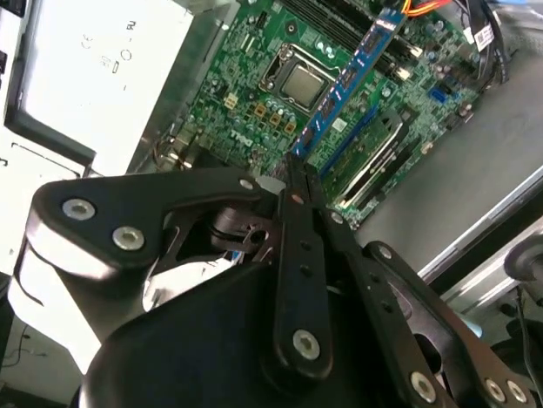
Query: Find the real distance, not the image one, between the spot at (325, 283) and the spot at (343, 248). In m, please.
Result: Best guess: 0.029 metres.
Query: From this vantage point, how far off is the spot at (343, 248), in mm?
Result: 113 millimetres, roughly.
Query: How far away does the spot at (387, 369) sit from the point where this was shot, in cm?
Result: That's 7.0 centimetres.
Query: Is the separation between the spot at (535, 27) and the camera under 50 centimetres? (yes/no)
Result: Yes
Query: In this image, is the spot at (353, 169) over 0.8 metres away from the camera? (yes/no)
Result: No
